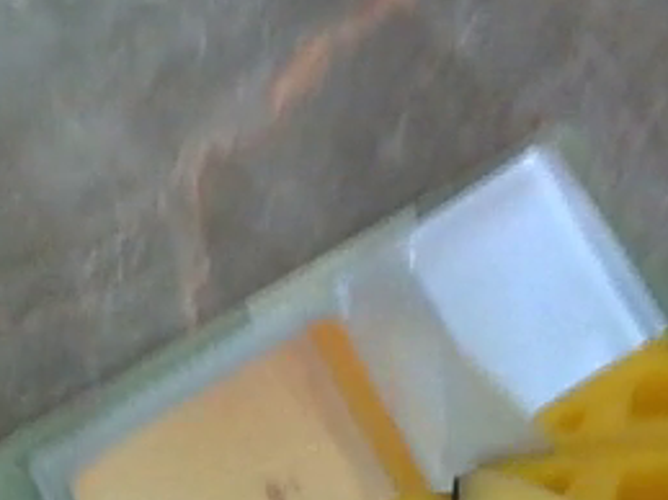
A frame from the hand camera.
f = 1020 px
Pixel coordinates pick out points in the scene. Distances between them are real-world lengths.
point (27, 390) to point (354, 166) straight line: 7.7 cm
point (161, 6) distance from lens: 18.7 cm
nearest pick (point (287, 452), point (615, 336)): point (287, 452)
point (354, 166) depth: 20.3 cm
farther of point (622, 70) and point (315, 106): point (622, 70)
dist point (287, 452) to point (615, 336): 8.8 cm
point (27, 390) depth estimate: 15.7 cm
